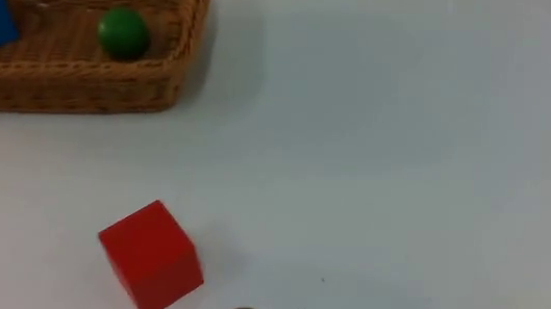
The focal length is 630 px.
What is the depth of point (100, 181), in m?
0.509
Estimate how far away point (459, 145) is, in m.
0.527
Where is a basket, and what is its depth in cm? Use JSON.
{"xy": [55, 70], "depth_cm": 49.3}
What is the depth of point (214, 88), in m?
0.578
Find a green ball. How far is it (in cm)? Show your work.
Pixel: (122, 28)
Endpoints: (98, 33), (148, 33)
Apparent span = 148 − 98 = 50 px
Physical span ≈ 4.2 cm
Depth = focal length × physical span ÷ apparent span = 630 × 4.2 ÷ 50 = 52.9 cm
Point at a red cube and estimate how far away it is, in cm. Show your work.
Pixel: (150, 252)
Endpoints: (127, 217), (179, 297)
Apparent span = √((179 − 127)² + (297 − 217)²) = 95 px
Physical span ≈ 6.5 cm
Depth = focal length × physical span ÷ apparent span = 630 × 6.5 ÷ 95 = 43.1 cm
